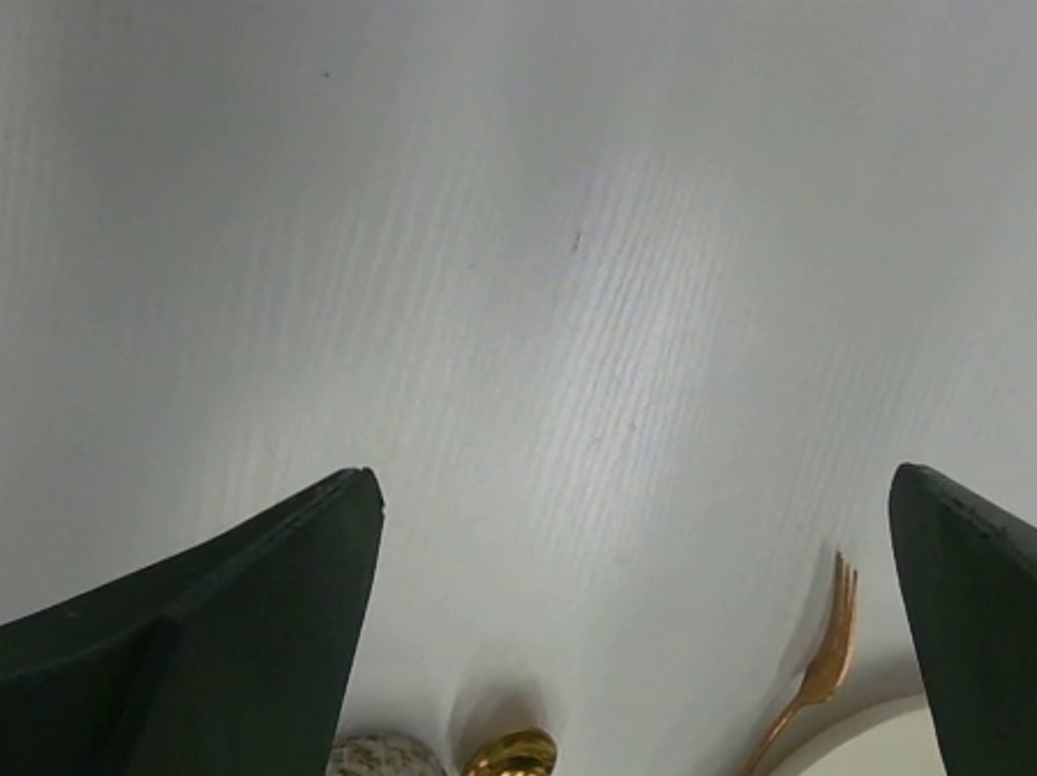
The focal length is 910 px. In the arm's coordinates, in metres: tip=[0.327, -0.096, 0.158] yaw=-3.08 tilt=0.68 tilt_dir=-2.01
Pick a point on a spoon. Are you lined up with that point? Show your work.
Spoon: at (504, 770)
Going straight down, the gripper lands at: (472, 318)
Gap right in the image ≈ 0.001 m
Gap up in the image ≈ -0.164 m
Image right, in the arm's axes = (cos(yaw), sin(yaw)) = (cos(-3.08), sin(-3.08)) = (-0.998, -0.062)
Image up, in the arm's axes = (-sin(yaw), cos(yaw)) = (0.062, -0.998)
Move = gap right · image right + gap up · image up = 0.001 · (-0.998, -0.062) + (-0.164) · (0.062, -0.998) = (-0.011, 0.164) m
Target = tip + move = (0.327, -0.096) + (-0.011, 0.164) = (0.316, 0.068) m
Length of the move = √((-0.011)² + 0.164²) = 0.164 m
Lined up (within 0.02 m)? 0.164 ≥ 0.02, so no
